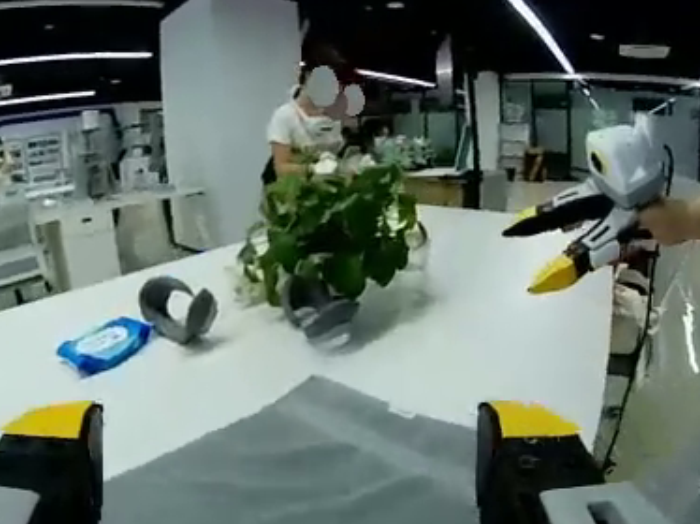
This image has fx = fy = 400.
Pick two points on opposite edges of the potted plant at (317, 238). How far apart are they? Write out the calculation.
Real size ≈ 37.9 cm
Endpoints: (244, 247), (421, 226)
Size in the image = √((421 − 244)² + (247 − 226)²) = 178 px
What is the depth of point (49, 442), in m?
0.07
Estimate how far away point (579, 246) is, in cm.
30.5
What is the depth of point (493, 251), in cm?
112.2
